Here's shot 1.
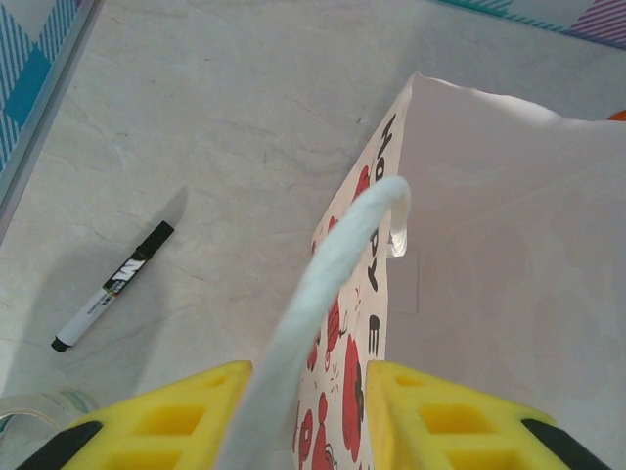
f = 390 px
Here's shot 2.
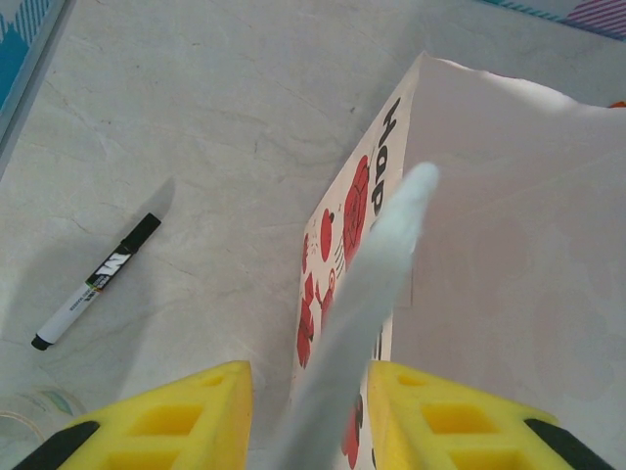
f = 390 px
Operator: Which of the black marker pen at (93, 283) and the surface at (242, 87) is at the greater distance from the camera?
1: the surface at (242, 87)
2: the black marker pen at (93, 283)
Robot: 1: the surface at (242, 87)
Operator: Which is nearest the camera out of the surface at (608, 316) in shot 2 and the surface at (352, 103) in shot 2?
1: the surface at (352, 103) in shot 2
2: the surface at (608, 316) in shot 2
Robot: 2: the surface at (608, 316) in shot 2
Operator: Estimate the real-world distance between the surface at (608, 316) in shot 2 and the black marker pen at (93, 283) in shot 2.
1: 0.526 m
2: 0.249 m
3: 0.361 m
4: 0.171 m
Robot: 3: 0.361 m
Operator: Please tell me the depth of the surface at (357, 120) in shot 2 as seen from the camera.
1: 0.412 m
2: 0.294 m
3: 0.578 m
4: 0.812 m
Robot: 1: 0.412 m
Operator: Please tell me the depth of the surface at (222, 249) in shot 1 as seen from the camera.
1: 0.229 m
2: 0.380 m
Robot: 2: 0.380 m
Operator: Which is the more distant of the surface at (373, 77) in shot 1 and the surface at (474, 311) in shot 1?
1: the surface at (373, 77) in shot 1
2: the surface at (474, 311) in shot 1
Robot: 1: the surface at (373, 77) in shot 1
